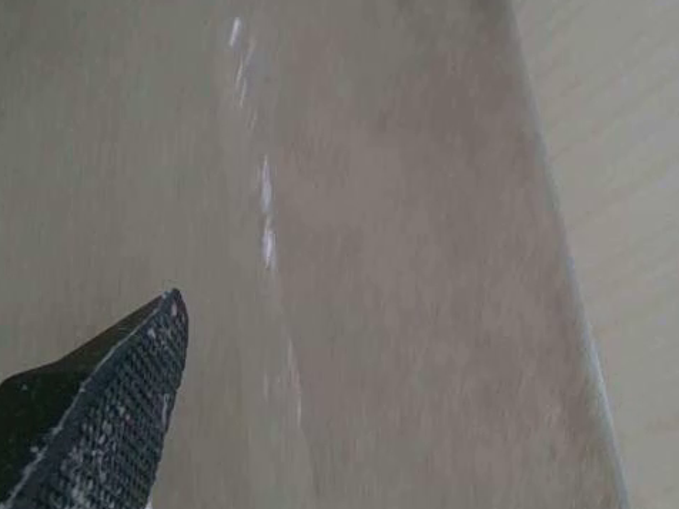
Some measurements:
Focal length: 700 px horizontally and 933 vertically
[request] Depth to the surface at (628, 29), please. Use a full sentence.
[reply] Seen from the camera, the surface at (628, 29) lies at a depth of 0.746 metres.
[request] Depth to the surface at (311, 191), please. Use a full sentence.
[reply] Seen from the camera, the surface at (311, 191) lies at a depth of 0.538 metres.
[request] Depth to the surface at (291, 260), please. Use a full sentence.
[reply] Seen from the camera, the surface at (291, 260) lies at a depth of 0.503 metres.
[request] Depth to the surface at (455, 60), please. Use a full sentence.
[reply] Seen from the camera, the surface at (455, 60) lies at a depth of 0.740 metres.
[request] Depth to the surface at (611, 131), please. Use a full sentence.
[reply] Seen from the camera, the surface at (611, 131) lies at a depth of 0.756 metres.
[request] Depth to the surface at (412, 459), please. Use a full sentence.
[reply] Seen from the camera, the surface at (412, 459) lies at a depth of 0.523 metres.
